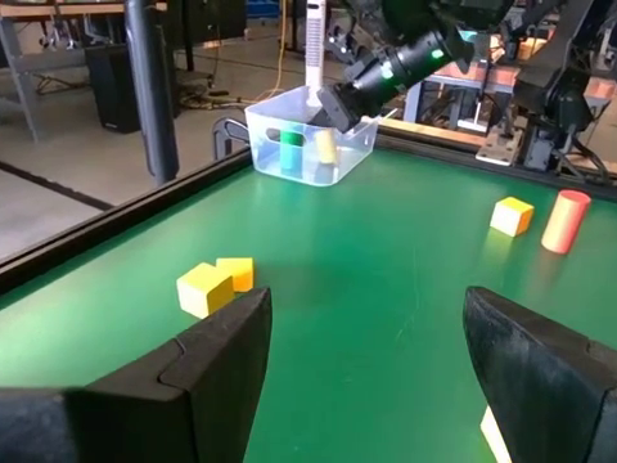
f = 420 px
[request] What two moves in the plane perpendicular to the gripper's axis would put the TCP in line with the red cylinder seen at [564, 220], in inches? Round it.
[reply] 9 in right, then 3 in down.
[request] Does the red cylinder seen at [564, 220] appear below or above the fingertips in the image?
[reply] Above.
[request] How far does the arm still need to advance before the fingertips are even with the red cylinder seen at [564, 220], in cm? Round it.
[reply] About 30 cm.
